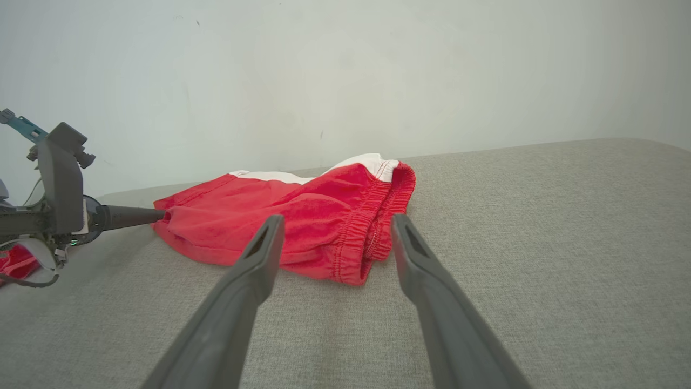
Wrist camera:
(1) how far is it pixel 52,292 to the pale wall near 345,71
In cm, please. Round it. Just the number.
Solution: 49
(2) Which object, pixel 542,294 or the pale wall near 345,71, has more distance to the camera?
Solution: pale wall near 345,71
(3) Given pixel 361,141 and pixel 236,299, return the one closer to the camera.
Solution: pixel 236,299
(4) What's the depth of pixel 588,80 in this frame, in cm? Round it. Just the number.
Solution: 45
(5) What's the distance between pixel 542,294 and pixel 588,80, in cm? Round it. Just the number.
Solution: 49
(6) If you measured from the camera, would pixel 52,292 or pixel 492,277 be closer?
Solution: pixel 492,277
